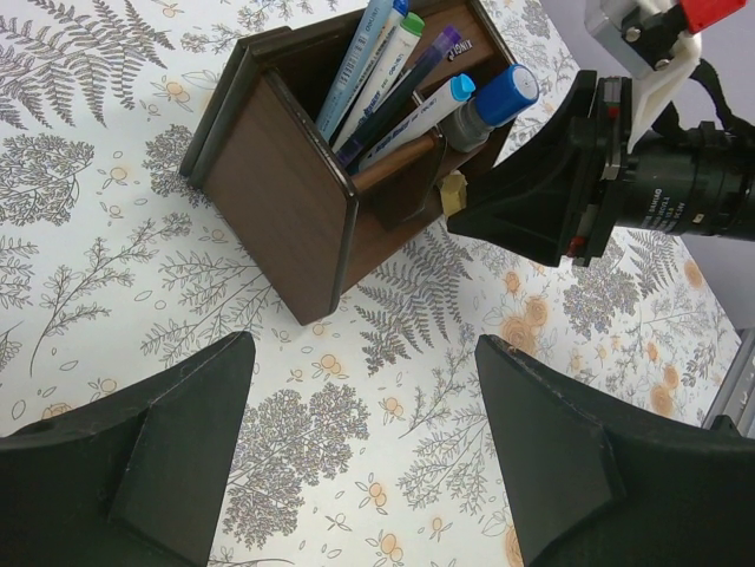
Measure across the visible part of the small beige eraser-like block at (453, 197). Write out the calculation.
Actual size ≈ 3.3 cm
Endpoints: (453, 171), (453, 214)
Size in pixels = 214 - 171 = 43 px
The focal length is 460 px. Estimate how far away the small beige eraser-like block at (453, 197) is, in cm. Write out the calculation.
Depth = focal length × actual size / size in pixels = 460 × 3.3 / 43 = 35.3 cm
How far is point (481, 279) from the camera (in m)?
0.430
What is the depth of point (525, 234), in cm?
30.8
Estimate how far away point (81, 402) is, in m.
0.256
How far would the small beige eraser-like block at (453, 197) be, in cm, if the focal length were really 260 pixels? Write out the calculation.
Depth = focal length × actual size / size in pixels = 260 × 3.3 / 43 = 20.0 cm
